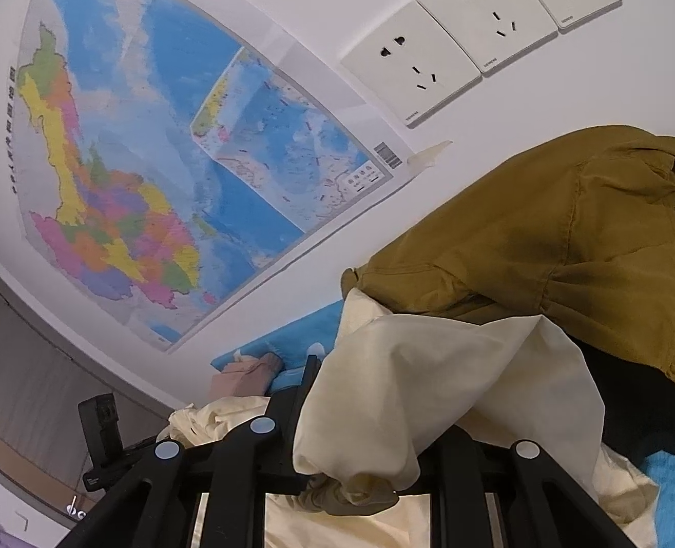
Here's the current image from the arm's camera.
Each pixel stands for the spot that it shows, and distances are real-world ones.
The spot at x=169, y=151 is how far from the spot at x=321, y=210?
19.4 centimetres
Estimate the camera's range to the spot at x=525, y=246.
21.0 centimetres
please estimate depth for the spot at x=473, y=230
25.6 centimetres
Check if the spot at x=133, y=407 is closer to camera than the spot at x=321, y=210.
no
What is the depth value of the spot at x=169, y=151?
30.7 centimetres
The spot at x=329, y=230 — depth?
35.0 centimetres
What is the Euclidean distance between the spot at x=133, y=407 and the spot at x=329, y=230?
158.4 centimetres
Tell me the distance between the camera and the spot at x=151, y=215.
39.5 centimetres
